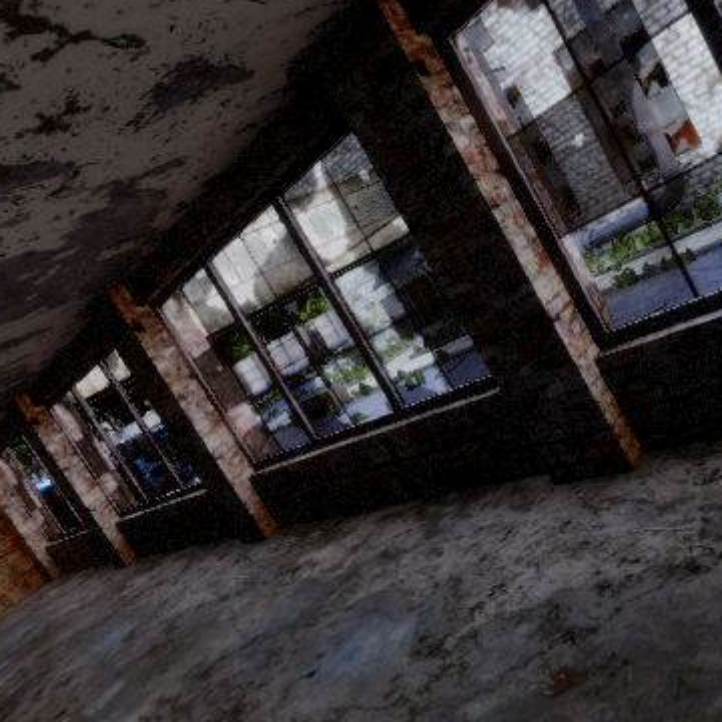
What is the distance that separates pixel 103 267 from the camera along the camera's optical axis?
604 centimetres

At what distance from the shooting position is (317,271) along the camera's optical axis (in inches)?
209

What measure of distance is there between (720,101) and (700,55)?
1.51m

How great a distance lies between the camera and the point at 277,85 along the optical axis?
4.21 metres

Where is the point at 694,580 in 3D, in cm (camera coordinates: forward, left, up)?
(265, -143, -94)

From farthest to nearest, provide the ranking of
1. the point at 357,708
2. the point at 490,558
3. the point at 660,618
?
the point at 490,558, the point at 357,708, the point at 660,618

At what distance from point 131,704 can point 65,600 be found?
265 inches

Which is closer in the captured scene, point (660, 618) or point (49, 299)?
point (660, 618)

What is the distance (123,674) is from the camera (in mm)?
5679

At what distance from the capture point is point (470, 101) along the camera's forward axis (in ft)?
12.7

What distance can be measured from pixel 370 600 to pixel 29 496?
12.2 metres

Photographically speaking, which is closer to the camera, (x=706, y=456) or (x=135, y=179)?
(x=706, y=456)

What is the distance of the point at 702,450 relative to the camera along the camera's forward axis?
11.9 ft

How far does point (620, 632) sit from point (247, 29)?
10.9ft

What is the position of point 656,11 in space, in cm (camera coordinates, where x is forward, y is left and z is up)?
(1941, -909, 1067)

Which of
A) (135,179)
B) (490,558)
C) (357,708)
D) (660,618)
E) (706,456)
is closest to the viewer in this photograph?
(660,618)

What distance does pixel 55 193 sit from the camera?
3.92 meters

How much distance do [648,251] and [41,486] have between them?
22.0 metres

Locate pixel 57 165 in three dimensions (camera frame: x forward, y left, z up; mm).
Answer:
(3595, 1635, 1054)

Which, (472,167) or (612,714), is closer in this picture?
(612,714)

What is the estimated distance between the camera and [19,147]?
126 inches

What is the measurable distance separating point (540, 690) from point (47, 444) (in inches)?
379

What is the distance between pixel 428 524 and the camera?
16.2ft
